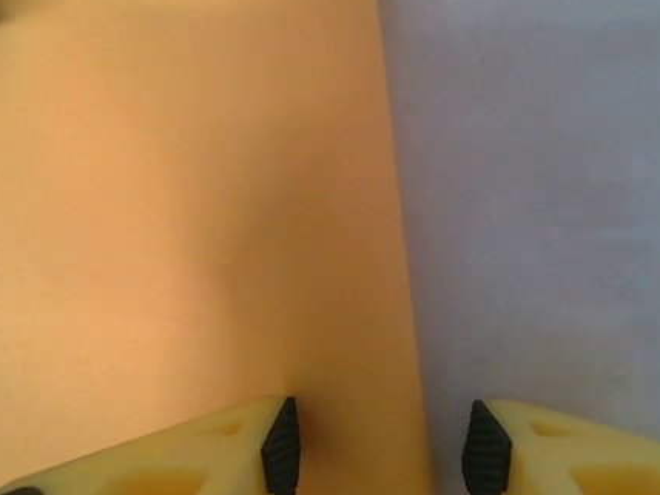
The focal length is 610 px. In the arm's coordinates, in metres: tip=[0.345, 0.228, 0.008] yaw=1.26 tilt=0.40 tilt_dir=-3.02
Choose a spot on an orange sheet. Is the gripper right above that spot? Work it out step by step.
Orange sheet: pixel (147, 235)
Going straight down, the gripper lands at: (389, 425)
Gap right in the picture ≈ -0.038 m
Gap up in the picture ≈ 0.029 m
Picture right, in the arm's axes = (cos(yaw), sin(yaw)) = (cos(1.26), sin(1.26)) = (0.306, 0.952)
Picture up, in the arm's axes = (-sin(yaw), cos(yaw)) = (-0.952, 0.306)
Move = gap right × picture right + gap up × picture up = -0.038 × (0.306, 0.952) + 0.029 × (-0.952, 0.306) = (-0.039, -0.027) m
Target = tip + move = (0.345, 0.228) + (-0.039, -0.027) = (0.306, 0.201) m
Distance to move = √((-0.039)² + (-0.027)²) = 0.047 m
Lined up (within 0.02 m)? 0.047 ≥ 0.02, so no
